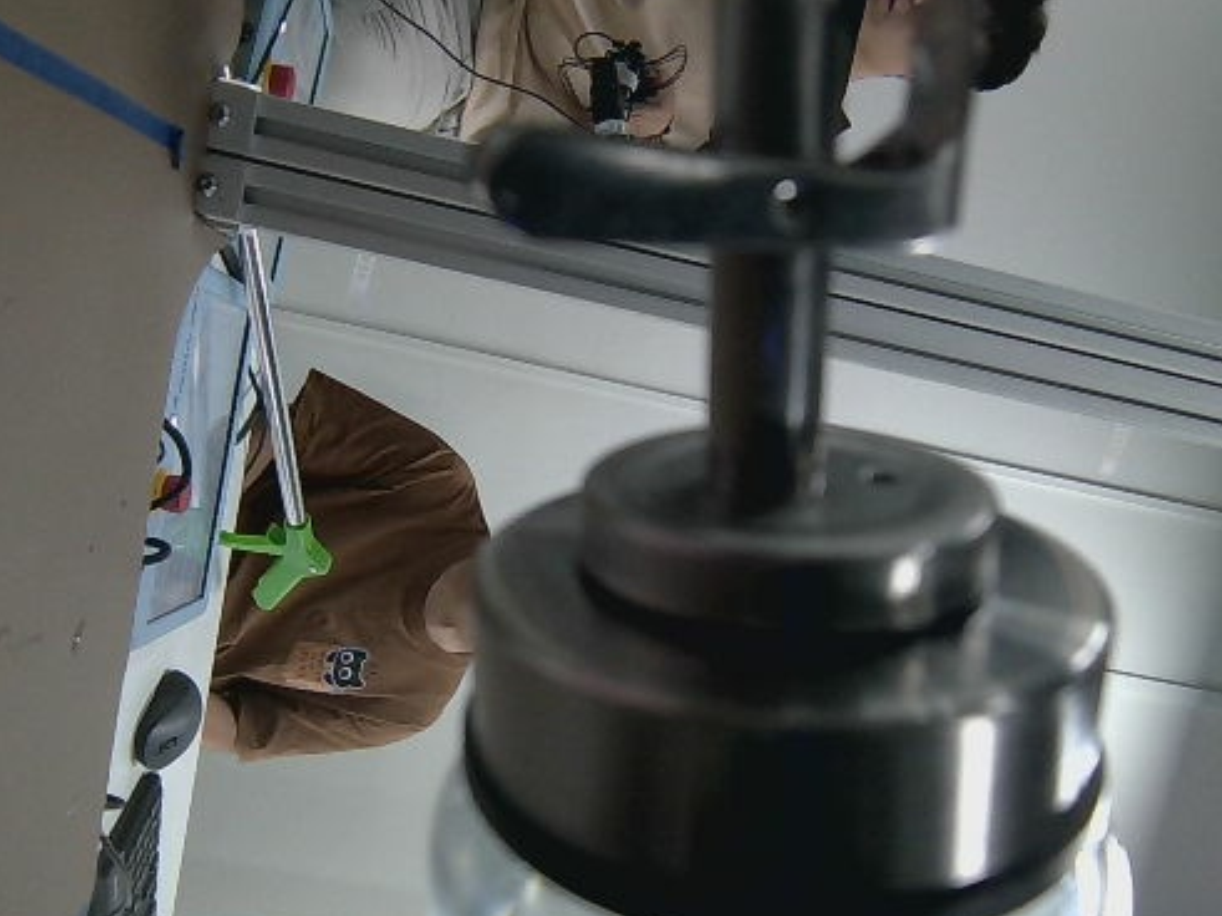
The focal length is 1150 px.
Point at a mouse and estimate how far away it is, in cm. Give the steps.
Pixel: (167, 725)
Edge pixels: (147, 764), (192, 681)
Size in the image = √((192 - 147)² + (764 - 681)²) = 94 px
Actual size ≈ 8.8 cm
Depth = focal length × actual size / size in the image = 1150 × 8.8 / 94 = 107.7 cm
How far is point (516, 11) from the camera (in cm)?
153.4
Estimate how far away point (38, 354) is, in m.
0.42
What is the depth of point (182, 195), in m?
0.53
